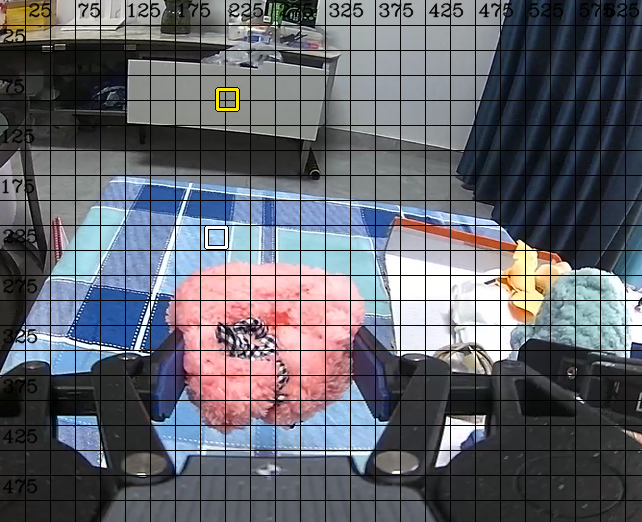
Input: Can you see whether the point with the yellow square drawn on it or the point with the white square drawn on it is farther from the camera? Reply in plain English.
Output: That's the point with the yellow square drawn on it.
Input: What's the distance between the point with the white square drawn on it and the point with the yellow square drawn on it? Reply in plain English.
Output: Close to 88.0 cm.
